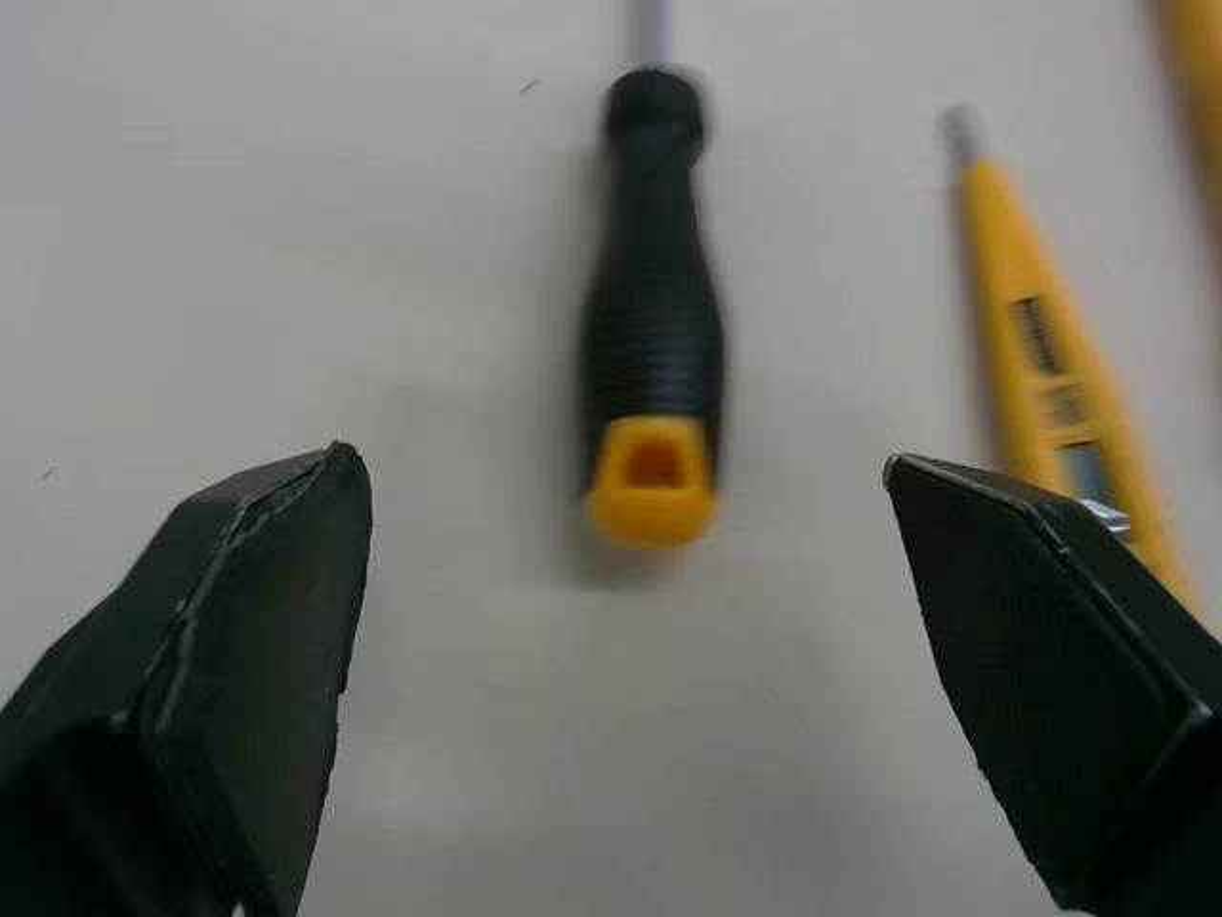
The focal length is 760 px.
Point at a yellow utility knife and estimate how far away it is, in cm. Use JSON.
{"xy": [1072, 444], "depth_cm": 12.5}
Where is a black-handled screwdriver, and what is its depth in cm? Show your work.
Pixel: (652, 333)
Opposite edges: (596, 274), (709, 274)
Apparent span = 709 - 596 = 113 px
Real span ≈ 1.9 cm
Depth = focal length · real span / apparent span = 760 · 1.9 / 113 = 12.8 cm
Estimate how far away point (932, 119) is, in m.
0.15
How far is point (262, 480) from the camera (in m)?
0.07
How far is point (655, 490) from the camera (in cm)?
11.2
